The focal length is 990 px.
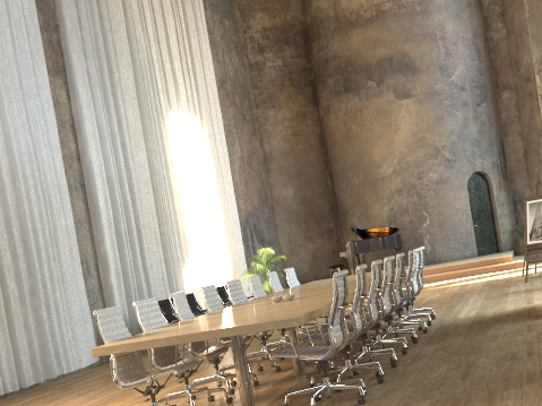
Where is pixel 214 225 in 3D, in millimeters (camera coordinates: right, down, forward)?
(-1203, 503, 21820)

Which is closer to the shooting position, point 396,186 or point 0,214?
point 0,214

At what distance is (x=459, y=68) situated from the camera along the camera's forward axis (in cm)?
2675

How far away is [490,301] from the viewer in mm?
14983

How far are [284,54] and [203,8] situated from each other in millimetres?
4728

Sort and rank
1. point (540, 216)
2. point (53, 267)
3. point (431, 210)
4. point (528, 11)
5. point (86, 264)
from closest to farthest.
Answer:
point (53, 267)
point (86, 264)
point (540, 216)
point (528, 11)
point (431, 210)

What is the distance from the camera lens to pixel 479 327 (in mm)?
11480

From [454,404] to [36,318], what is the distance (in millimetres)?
8258

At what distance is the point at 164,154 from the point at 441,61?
10018 millimetres

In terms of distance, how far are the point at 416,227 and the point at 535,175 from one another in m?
3.75

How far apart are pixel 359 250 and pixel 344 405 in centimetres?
1763

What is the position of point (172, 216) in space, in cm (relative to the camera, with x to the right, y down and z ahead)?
(-185, 28, 1932)

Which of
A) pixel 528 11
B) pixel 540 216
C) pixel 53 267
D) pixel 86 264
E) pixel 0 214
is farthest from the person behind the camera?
pixel 528 11

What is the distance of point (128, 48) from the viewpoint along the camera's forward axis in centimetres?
1880

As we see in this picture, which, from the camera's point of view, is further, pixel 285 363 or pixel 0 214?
pixel 0 214

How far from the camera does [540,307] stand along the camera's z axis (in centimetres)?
1269

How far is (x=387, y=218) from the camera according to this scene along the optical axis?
2670 centimetres

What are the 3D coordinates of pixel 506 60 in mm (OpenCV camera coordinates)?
(6591, -4005, 27745)

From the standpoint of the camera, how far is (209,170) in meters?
22.2

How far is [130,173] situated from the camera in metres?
17.7

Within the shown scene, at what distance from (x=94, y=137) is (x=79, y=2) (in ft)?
7.43

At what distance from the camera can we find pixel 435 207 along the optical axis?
86.3 feet

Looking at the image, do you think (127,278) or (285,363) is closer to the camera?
(285,363)
